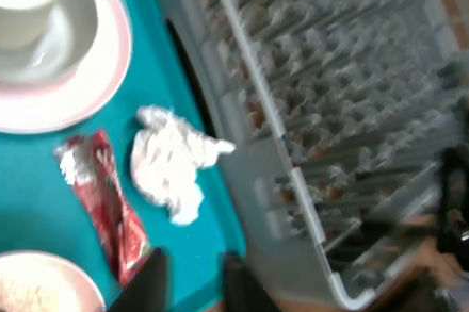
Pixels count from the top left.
<question>Horizontally, is the gripper to the left or right of the smaller plate at (37, 64) in the frame?
Options: right | left</question>
<answer>right</answer>
<question>If the robot picked up the smaller plate at (37, 64), which way would it have to carry it in the image to reach the wrapper at (84, 154), down or up?
Options: down | up</question>
<answer>down</answer>
<question>Relative to the wrapper at (84, 154), is the gripper on the left side?
Options: No | Yes</question>
<answer>No</answer>
